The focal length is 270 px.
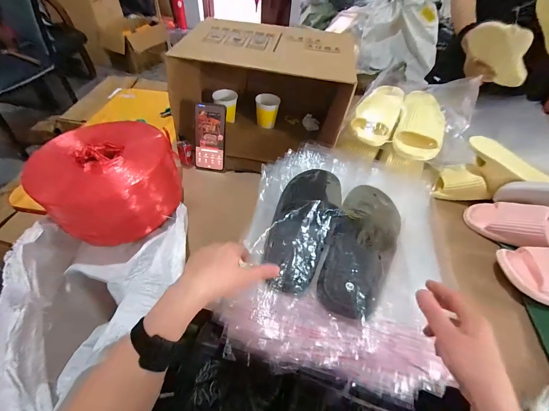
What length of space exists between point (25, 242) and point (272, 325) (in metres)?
0.459

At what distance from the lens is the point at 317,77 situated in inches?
23.00

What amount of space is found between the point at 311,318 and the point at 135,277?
0.309 metres

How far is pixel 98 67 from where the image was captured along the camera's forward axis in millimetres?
2175

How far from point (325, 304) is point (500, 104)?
43.42 inches

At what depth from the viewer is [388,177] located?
0.658 m

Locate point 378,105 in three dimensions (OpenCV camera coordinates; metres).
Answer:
(0.259, -0.254, 0.701)

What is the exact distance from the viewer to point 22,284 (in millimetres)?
424

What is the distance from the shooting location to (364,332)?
0.423m

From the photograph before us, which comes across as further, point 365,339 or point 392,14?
point 392,14

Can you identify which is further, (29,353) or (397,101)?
(397,101)

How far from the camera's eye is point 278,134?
0.835m

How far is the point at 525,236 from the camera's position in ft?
1.969

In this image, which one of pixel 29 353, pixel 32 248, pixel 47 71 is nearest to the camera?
pixel 29 353

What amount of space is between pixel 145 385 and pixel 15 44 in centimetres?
230.8

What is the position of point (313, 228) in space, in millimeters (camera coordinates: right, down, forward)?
(66, 38, 477)

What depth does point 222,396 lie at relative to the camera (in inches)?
19.02

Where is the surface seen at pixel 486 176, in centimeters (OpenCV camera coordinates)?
(50.7, -7.1, 68.7)

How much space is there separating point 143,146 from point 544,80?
123.8cm

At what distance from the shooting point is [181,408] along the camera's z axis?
1.490ft

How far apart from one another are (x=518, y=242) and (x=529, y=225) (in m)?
0.043

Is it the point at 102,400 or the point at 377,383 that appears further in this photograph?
the point at 377,383

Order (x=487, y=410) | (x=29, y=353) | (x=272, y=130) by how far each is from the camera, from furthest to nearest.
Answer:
(x=272, y=130)
(x=29, y=353)
(x=487, y=410)
